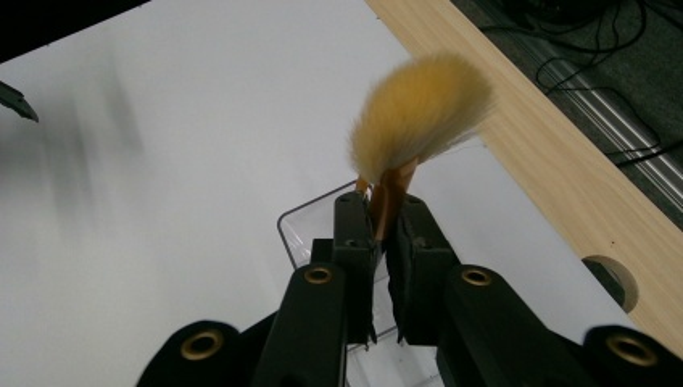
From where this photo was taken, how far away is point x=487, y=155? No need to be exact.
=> 33 cm
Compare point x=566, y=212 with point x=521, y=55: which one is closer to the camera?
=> Point x=566, y=212
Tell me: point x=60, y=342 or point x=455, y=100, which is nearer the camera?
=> Point x=455, y=100
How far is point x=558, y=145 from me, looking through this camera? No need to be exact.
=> 35 cm
